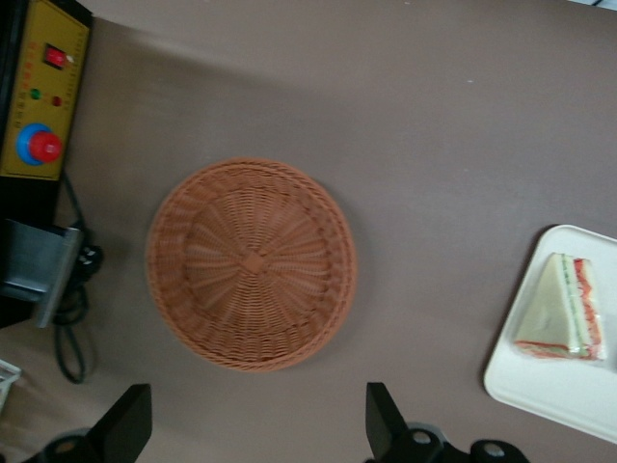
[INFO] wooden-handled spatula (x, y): not in frame
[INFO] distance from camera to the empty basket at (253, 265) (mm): 551
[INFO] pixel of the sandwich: (561, 311)
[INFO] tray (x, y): (569, 395)
